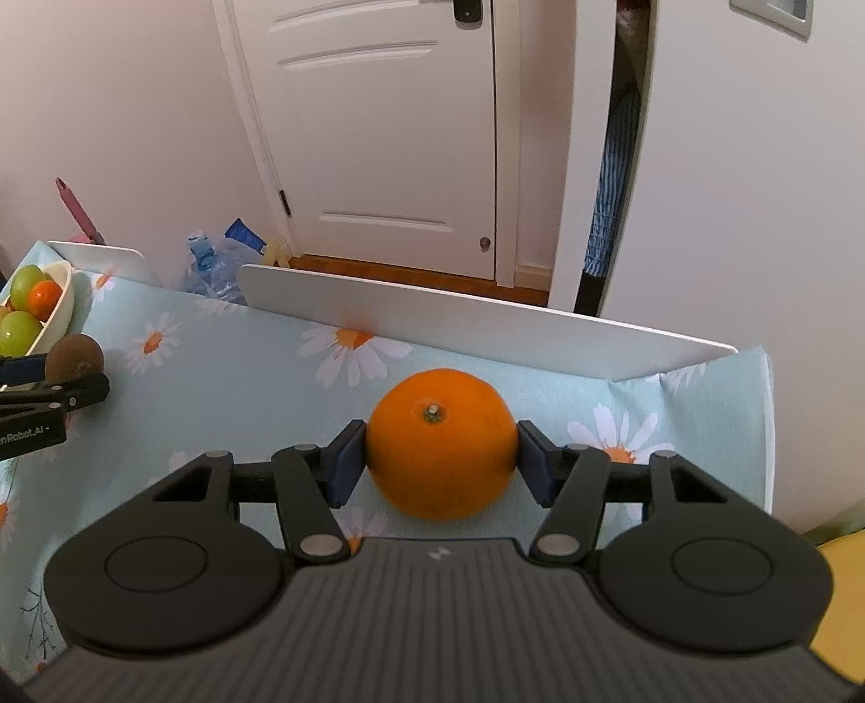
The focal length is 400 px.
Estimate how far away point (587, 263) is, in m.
0.244
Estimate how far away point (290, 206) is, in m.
1.366
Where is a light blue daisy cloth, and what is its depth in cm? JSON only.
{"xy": [203, 374], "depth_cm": 20.8}
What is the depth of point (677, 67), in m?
0.128
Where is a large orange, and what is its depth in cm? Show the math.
Pixel: (443, 433)
Opposite edges: (380, 489), (503, 401)
Size in the image = √((503 − 380)² + (489 − 401)²) = 151 px
Actual size ≈ 5.1 cm
Distance from the camera = focal length × actual size ÷ size in the image = 400 × 5.1 ÷ 151 = 13.5 cm
